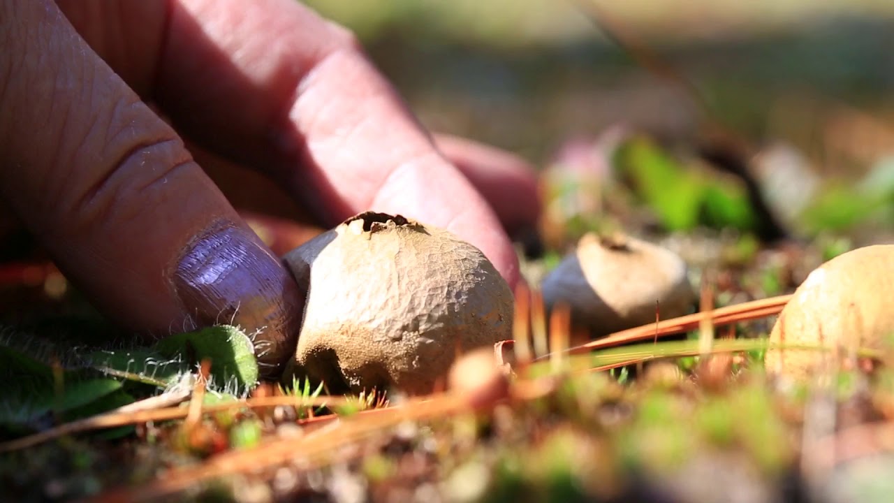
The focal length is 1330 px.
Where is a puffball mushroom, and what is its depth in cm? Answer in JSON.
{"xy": [394, 303], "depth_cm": 15.9}
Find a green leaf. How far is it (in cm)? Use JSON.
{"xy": [218, 352], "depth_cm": 16.2}
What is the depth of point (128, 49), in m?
0.212
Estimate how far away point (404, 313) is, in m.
0.158
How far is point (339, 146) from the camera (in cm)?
22.1
